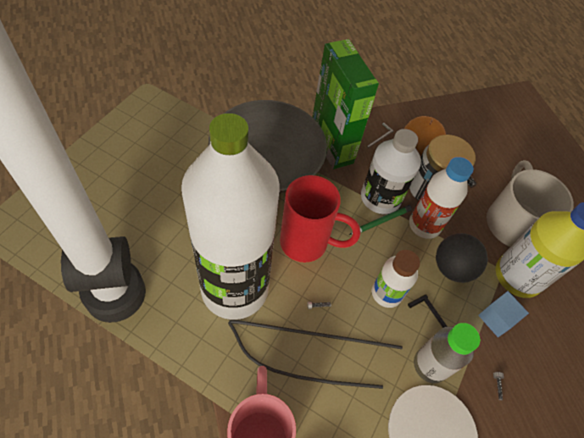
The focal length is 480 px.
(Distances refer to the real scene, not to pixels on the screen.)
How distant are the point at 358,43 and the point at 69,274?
163.8 cm

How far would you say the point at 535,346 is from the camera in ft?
2.07

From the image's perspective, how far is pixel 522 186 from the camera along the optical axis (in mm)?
716

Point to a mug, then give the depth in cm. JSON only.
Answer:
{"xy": [308, 232], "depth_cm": 59.4}

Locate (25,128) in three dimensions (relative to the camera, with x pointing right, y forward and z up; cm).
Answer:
(-17.9, 32.5, 6.1)

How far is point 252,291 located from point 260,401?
0.12 meters

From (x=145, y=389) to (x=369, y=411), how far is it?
75.5 cm

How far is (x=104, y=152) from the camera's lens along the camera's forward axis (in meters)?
0.73

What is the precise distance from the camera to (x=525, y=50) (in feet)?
6.39

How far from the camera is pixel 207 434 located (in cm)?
112.2

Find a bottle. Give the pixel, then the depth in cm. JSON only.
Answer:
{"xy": [548, 250], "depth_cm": 57.1}

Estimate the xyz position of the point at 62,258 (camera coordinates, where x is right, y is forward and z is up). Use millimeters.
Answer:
(-240, 510, -41)

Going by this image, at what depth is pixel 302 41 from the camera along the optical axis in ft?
6.09

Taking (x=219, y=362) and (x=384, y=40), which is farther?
(x=384, y=40)

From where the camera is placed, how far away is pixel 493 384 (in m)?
0.60

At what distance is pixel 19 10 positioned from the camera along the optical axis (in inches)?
71.28

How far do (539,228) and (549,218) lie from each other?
0.056ft

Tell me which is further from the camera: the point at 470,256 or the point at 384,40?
the point at 384,40

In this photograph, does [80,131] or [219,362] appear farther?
[80,131]
